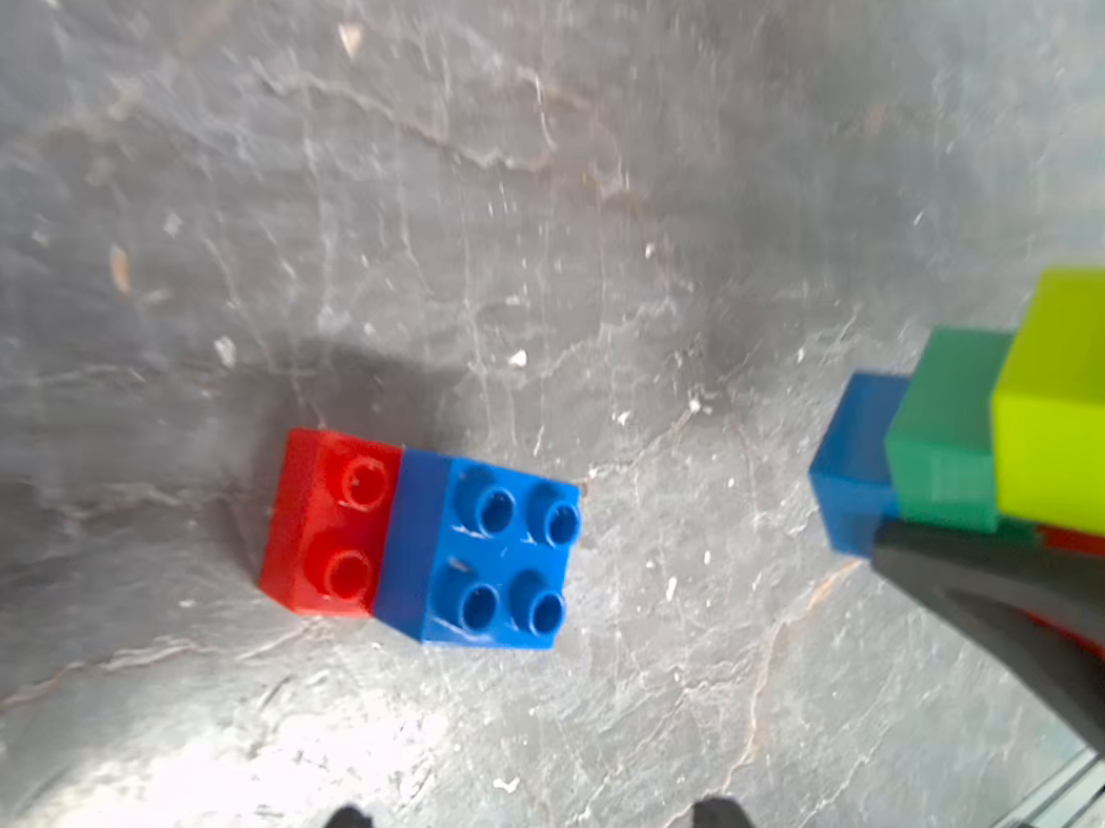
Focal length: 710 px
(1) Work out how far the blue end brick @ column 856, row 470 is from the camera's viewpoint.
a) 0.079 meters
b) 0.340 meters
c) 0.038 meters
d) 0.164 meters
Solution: d
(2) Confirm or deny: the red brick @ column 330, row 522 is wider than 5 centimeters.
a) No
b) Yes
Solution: a
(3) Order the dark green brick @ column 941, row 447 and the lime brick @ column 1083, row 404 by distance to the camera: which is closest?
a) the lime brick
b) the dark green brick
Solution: a
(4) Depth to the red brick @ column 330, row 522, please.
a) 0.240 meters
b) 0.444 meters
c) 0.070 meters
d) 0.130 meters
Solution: d
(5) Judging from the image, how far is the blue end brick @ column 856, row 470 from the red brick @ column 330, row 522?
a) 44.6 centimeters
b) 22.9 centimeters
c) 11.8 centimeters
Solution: c
